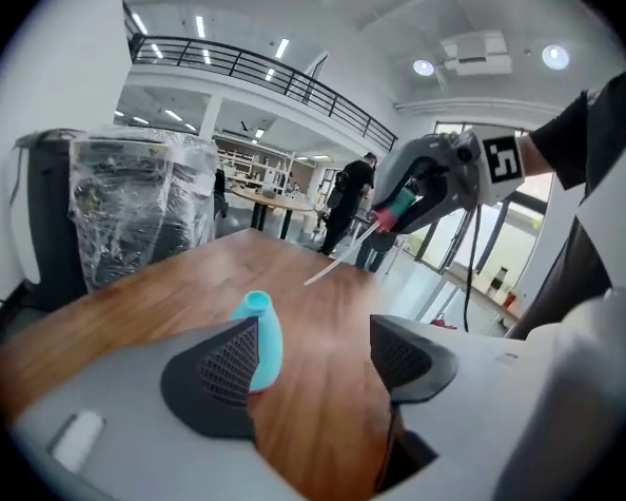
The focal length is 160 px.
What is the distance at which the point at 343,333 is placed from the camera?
313 millimetres

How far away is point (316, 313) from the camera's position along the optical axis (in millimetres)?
348

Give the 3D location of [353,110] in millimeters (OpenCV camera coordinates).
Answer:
(1113, -3845, 3378)

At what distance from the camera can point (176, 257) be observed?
339 millimetres

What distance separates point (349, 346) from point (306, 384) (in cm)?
12.0

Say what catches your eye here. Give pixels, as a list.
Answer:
- bottle (261, 334)

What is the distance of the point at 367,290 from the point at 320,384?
0.350m

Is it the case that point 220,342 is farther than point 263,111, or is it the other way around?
point 263,111

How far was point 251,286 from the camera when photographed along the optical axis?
1.184ft

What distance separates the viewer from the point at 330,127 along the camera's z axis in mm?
3269

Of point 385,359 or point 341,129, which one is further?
point 341,129

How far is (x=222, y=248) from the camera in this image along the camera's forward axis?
46.6cm

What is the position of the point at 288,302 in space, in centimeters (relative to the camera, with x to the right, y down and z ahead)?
(-5.6, 11.8, 35.3)

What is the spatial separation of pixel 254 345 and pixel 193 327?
0.222 m

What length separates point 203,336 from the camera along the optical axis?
0.054 meters

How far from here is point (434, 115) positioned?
3090 mm

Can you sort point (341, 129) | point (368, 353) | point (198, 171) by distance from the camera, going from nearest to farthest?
point (368, 353), point (198, 171), point (341, 129)

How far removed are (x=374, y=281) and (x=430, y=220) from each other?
1.543ft
